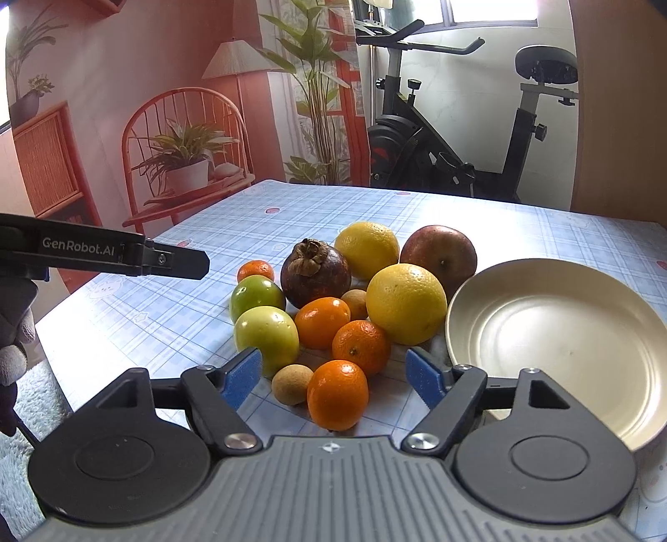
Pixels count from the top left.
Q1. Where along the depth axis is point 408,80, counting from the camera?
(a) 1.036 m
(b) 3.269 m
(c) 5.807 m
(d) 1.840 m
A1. (a)

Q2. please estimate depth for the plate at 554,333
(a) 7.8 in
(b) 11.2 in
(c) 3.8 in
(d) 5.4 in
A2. (a)

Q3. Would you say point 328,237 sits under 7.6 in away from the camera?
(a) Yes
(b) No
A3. (b)

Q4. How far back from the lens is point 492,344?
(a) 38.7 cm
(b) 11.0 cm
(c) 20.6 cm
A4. (c)

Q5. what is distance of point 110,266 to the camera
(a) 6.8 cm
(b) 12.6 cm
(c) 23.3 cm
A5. (b)

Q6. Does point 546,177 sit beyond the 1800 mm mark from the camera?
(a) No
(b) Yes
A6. (a)

